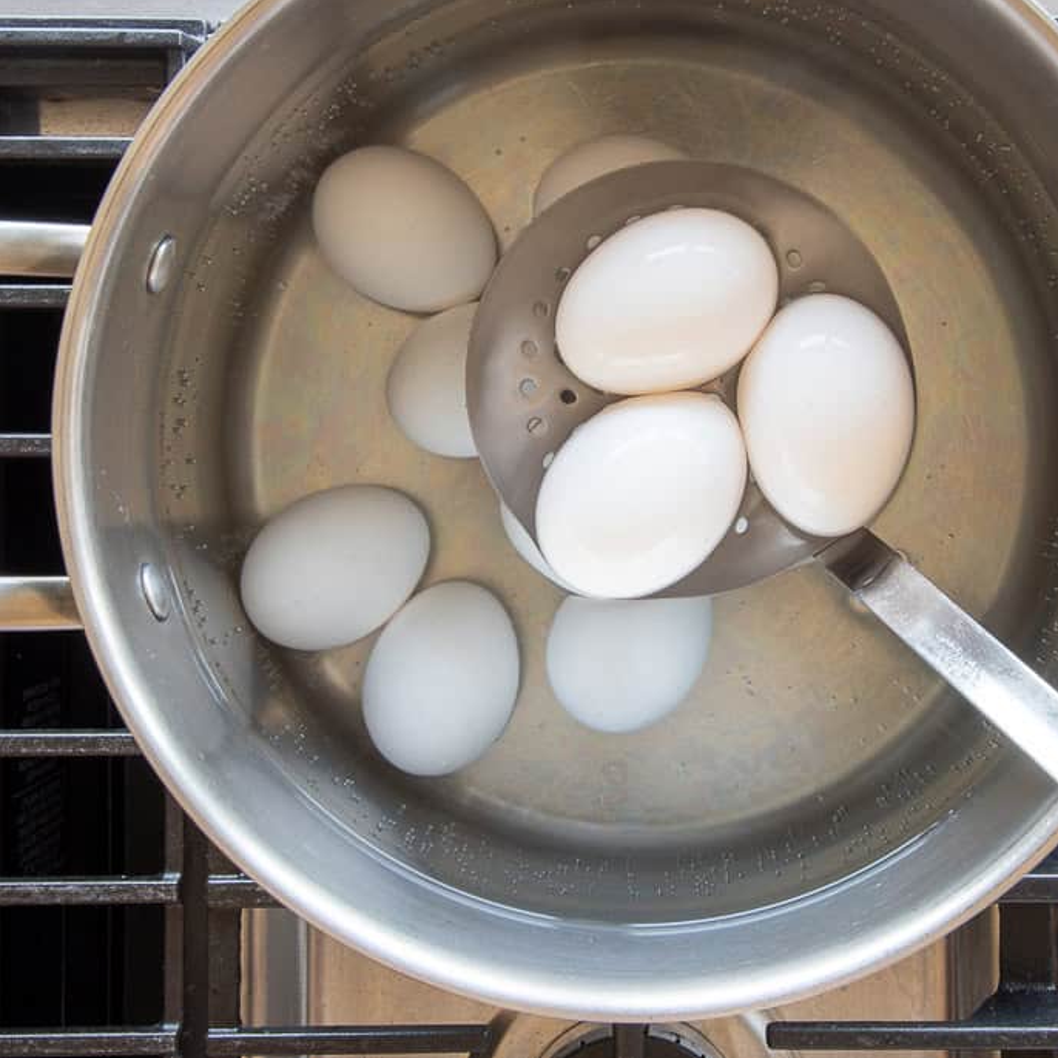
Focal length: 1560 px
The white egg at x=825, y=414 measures 4 cm across.
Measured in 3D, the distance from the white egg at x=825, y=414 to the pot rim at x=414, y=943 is 16 cm.
